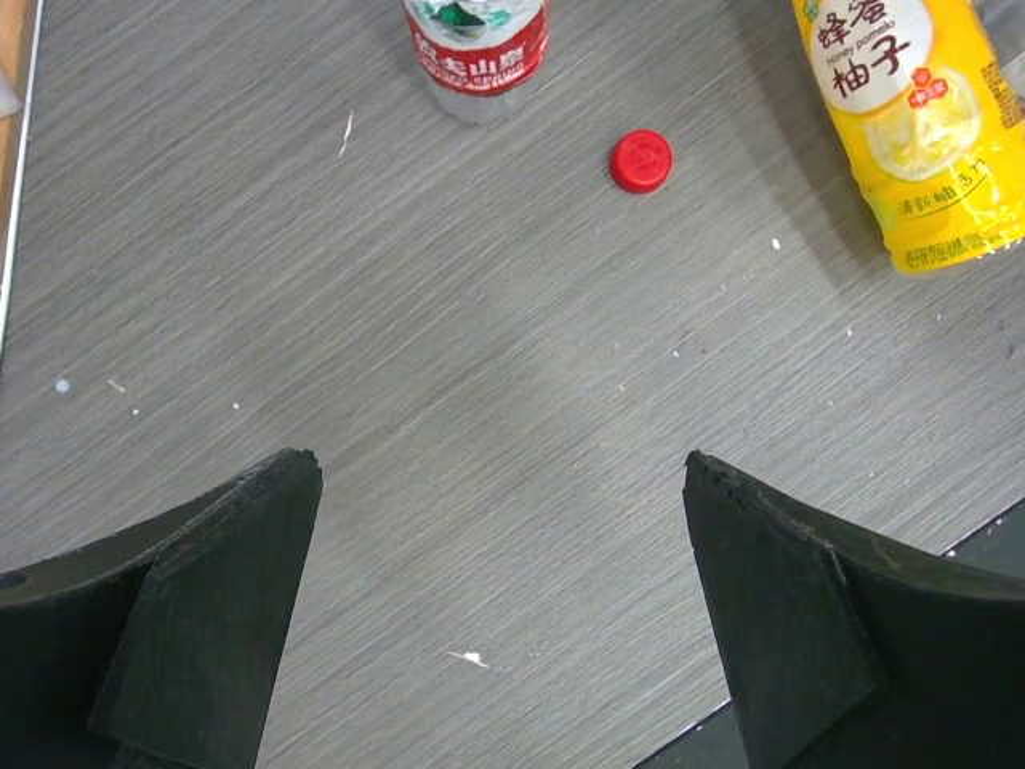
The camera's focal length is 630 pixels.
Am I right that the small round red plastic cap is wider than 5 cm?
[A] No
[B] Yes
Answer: [A] No
